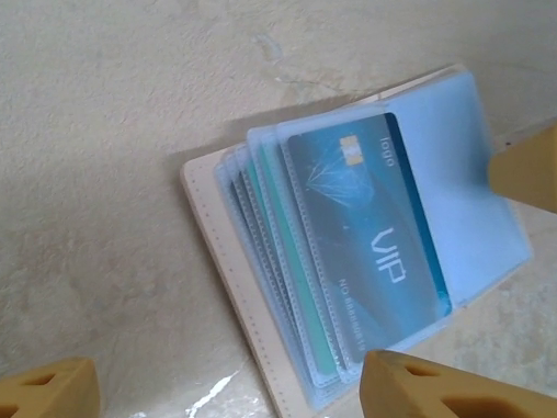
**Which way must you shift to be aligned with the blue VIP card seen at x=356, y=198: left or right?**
right

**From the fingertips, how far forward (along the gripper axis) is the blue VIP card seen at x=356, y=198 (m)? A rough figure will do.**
approx. 0.08 m

